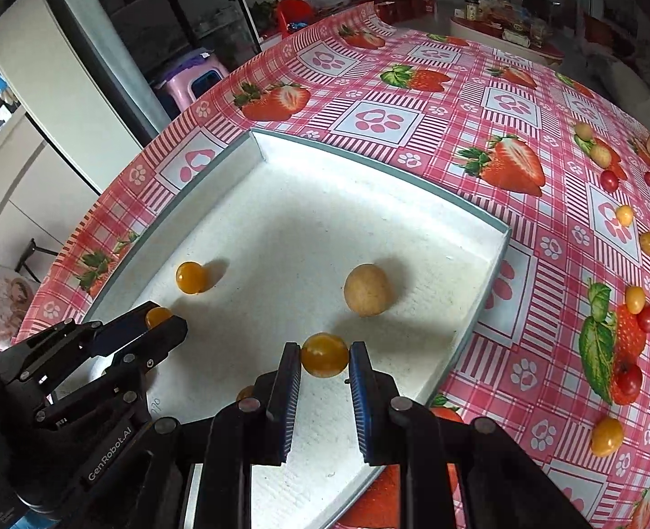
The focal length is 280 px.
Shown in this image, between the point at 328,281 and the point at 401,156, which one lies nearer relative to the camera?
the point at 328,281

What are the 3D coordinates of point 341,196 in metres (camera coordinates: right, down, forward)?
(0.011, -0.049, 0.196)

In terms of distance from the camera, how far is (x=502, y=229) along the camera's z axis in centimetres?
12.8

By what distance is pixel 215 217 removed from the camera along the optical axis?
21.3 cm

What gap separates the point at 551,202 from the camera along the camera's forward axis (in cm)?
16.8

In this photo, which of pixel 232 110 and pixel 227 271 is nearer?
pixel 227 271

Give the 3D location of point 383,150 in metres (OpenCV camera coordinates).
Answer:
(0.049, -0.097, 0.220)

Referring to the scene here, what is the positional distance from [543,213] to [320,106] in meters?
0.243

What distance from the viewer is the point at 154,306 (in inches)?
6.25

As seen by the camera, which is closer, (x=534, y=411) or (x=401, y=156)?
(x=534, y=411)

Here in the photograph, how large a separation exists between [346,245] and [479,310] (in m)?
0.092

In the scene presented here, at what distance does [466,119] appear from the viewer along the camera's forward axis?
0.750 feet

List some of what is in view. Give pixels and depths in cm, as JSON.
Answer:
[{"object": "strawberry tablecloth", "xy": [534, 121], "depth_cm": 21.8}, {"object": "tray", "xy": [489, 228], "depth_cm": 13.4}]

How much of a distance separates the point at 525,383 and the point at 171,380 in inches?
8.56

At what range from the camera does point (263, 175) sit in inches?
8.90

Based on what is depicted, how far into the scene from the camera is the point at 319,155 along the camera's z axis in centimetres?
18.9

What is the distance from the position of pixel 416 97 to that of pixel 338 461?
1.090 feet

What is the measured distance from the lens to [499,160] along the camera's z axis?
0.639ft
